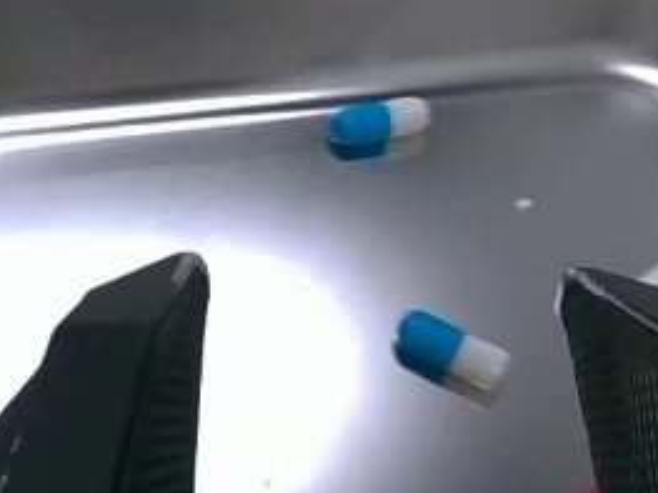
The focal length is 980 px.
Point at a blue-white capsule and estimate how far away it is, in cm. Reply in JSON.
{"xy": [436, 351], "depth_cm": 17.1}
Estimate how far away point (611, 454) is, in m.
0.090
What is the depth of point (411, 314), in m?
0.174
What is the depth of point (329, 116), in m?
0.197
